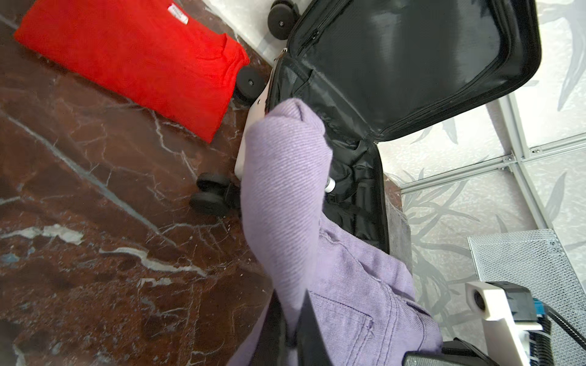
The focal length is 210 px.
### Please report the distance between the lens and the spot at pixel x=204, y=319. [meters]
0.284 m.

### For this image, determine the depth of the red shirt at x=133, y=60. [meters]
0.291 m.

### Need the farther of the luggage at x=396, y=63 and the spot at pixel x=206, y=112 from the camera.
The luggage at x=396, y=63.

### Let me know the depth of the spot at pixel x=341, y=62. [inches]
17.0 in.

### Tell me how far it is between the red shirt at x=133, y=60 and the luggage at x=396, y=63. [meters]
0.456 m.

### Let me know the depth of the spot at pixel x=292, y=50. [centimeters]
41.4 cm.

